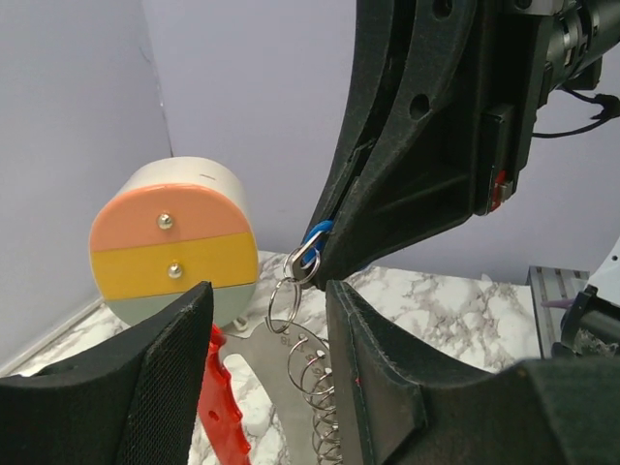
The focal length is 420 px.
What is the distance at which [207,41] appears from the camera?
797 millimetres

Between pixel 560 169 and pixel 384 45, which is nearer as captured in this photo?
pixel 384 45

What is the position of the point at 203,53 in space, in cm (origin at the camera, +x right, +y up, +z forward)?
(-20.8, 34.9, 81.2)

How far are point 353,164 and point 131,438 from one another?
0.130 metres

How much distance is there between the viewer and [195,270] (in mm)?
582

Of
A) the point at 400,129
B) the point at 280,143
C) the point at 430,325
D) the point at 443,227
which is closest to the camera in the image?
the point at 400,129

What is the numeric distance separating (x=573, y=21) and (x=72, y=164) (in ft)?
2.404

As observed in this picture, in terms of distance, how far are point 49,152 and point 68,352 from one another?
1.055 feet

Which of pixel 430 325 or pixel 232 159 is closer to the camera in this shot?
pixel 430 325

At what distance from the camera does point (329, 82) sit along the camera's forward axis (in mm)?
754

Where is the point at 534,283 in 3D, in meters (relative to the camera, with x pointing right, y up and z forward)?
(0.384, -0.087, 0.736)

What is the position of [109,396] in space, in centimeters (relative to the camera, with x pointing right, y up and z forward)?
(-3.0, -2.4, 6.0)

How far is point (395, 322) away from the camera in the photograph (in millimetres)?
662

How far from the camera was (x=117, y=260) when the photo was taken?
0.561 meters

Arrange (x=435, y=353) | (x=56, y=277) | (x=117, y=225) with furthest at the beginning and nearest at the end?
(x=56, y=277)
(x=117, y=225)
(x=435, y=353)

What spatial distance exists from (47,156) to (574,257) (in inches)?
35.34

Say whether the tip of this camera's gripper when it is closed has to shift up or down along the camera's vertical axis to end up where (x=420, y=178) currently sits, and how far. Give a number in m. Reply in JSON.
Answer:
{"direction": "up", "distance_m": 0.043}

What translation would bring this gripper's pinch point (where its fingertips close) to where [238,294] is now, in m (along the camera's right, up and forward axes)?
(-0.090, -0.070, 0.462)

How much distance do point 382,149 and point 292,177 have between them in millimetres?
704

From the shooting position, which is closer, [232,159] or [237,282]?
[237,282]

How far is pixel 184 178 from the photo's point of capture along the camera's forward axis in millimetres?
563

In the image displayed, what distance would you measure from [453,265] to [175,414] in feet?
2.572

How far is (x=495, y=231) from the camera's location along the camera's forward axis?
30.00 inches

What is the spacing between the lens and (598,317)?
1.432ft

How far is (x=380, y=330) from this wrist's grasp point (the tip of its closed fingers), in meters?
0.060

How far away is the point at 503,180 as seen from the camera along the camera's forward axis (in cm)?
18.9

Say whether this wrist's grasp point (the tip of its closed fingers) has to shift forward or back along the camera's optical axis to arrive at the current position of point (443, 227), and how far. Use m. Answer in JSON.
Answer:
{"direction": "forward", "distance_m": 0.046}
